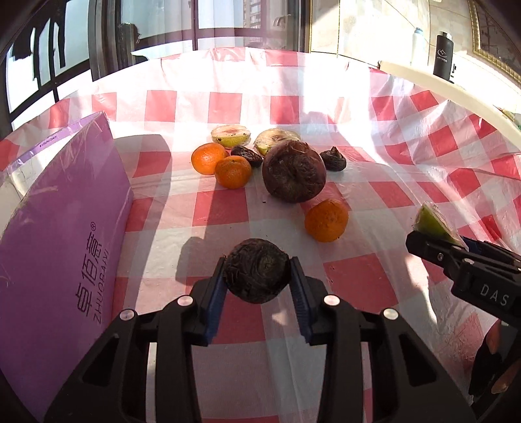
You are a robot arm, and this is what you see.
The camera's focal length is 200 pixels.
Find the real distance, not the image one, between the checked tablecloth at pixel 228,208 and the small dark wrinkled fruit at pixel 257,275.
117 millimetres
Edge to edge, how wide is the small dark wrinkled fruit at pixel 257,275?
35 millimetres
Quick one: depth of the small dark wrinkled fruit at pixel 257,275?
101 millimetres
